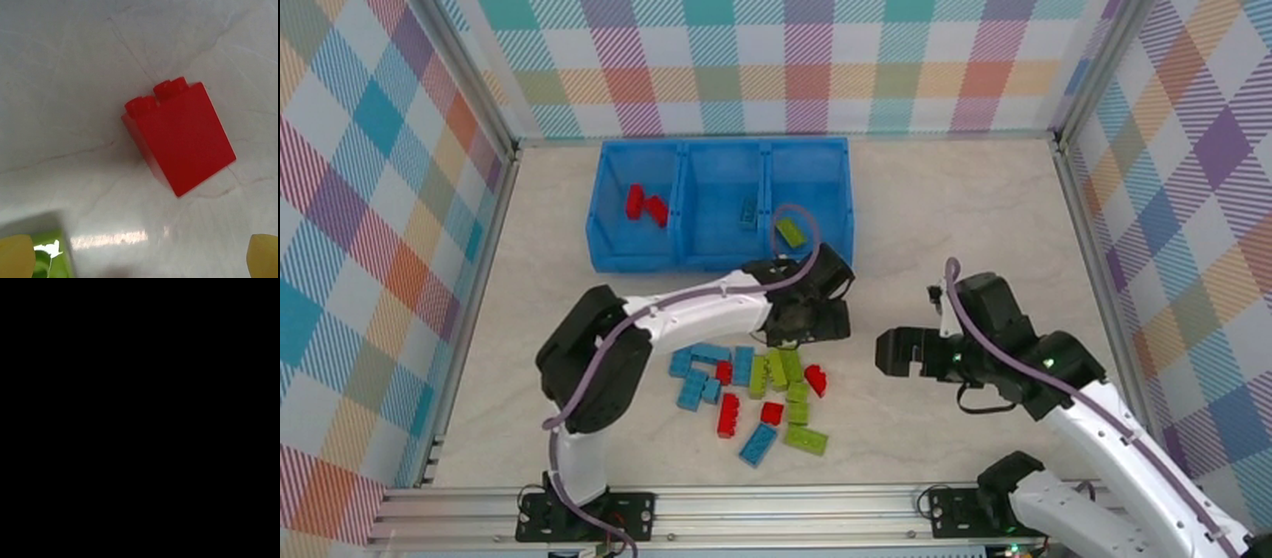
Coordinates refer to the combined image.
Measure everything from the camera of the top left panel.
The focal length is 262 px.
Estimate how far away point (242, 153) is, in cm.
15.1
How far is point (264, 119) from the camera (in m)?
0.151
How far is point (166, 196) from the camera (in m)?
0.143
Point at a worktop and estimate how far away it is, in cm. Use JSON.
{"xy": [30, 89], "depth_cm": 11.8}
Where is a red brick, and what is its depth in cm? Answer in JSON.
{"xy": [179, 139], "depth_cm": 10.6}
